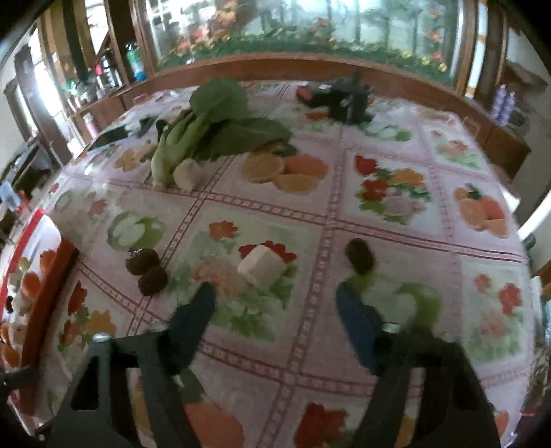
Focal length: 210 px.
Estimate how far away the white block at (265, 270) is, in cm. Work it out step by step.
Actual span: about 2.5 cm
Endpoints: (248, 254), (276, 280)
Span in pixels = sqrt((276 - 248)^2 + (280 - 254)^2) = 38 px
Distance = focal length * actual span / span in pixels = 210 * 2.5 / 38 = 13.8 cm
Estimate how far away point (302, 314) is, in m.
0.132
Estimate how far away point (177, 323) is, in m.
0.073
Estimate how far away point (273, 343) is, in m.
0.122
